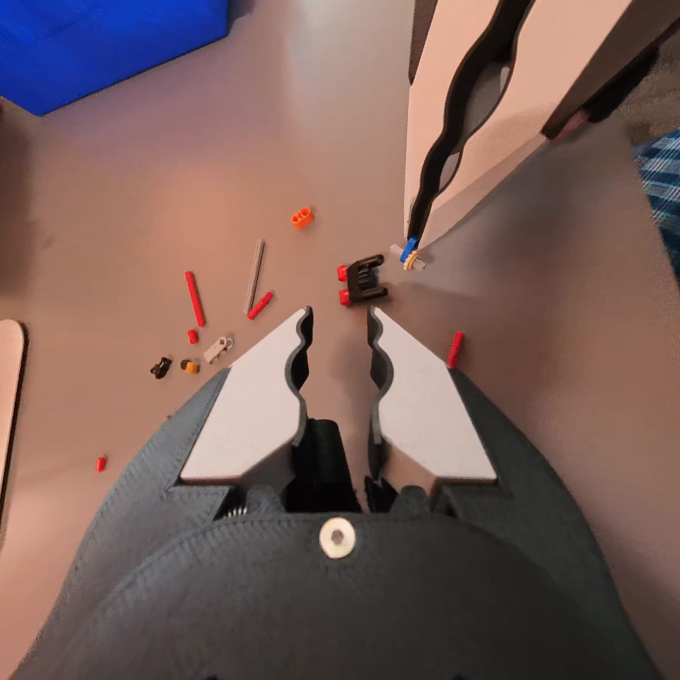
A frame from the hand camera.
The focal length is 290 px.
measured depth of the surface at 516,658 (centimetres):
4
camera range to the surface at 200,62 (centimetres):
26
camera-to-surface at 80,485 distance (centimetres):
23
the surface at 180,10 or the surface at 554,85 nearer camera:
surface at 554,85
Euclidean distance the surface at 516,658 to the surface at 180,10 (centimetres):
40
